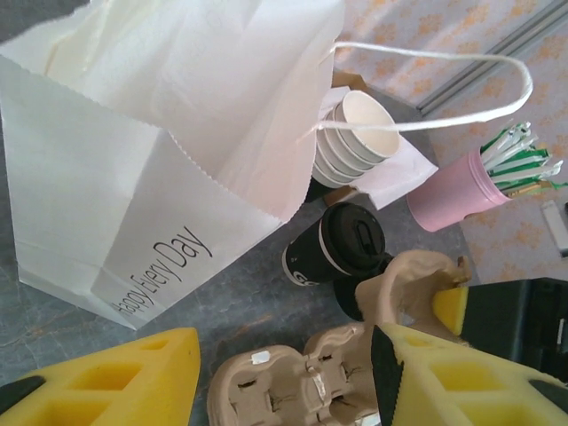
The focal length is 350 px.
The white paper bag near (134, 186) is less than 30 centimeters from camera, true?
yes
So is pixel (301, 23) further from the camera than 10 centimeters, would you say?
yes
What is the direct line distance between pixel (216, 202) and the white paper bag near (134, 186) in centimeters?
4.3 centimeters
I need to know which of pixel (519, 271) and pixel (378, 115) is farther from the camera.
pixel (519, 271)
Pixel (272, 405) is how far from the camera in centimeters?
36.1 centimeters
